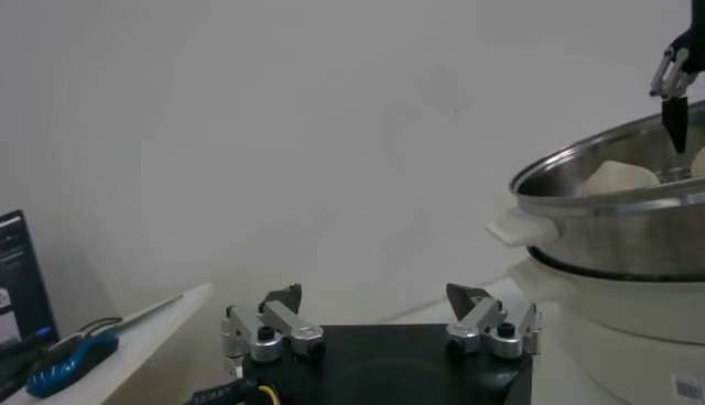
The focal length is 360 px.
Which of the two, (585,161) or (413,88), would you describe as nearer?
(585,161)

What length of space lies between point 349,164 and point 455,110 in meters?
0.211

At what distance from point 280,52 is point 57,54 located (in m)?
0.411

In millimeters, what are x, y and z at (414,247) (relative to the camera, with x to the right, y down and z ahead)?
(111, 78, 684)

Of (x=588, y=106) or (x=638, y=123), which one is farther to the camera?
(x=588, y=106)

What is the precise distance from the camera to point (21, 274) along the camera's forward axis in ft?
2.006

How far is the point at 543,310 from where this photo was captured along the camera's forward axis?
0.533 meters

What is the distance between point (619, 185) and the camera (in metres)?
0.392

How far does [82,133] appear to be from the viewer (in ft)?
2.215

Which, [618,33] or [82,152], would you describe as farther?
[82,152]

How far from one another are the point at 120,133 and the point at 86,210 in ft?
0.556

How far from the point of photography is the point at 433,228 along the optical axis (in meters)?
0.677

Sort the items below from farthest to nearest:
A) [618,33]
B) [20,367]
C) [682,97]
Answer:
1. [618,33]
2. [20,367]
3. [682,97]

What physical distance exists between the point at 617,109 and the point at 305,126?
55.5 centimetres

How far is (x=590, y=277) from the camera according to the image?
11.84 inches

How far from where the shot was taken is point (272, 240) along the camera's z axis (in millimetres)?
692

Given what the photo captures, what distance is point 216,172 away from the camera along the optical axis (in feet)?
2.217

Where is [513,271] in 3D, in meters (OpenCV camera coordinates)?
(0.173, 0.072, 0.396)

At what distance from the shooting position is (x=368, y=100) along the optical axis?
645 mm

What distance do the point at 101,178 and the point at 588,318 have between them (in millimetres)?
803

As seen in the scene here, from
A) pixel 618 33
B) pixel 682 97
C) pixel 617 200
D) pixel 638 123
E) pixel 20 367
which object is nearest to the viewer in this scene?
pixel 617 200

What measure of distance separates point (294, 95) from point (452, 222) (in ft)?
1.215

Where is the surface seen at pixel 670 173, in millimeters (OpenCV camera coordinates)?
(383, -40, 436)
